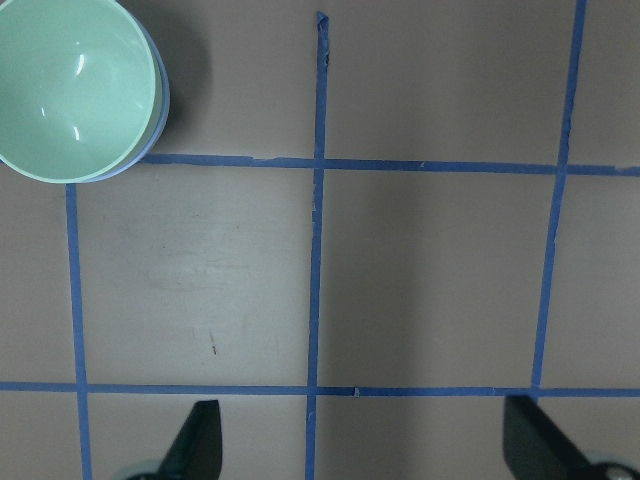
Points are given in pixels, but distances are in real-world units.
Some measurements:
Prompt: Please estimate how far the point at column 110, row 82 lies from the point at column 117, row 101. Reply in plain English.
Response: 0.017 meters

Prompt: Could you estimate how far the point at column 301, row 260 is from the camera? Reply in plain English.
Response: I'd say 0.468 meters.

Prompt: From where this photo was taken, how far away is the point at column 123, row 299? Reply in plain English.
Response: 0.469 meters.

Prompt: Which sits further from the lens, the point at column 117, row 101 or the point at column 613, row 418? Reply in plain English.
Response: The point at column 613, row 418 lies farther out.

Prompt: Judging from the image, how far is the point at column 613, row 418 from the point at column 123, row 299? Reply in plain English.
Response: It comes to 0.539 meters.

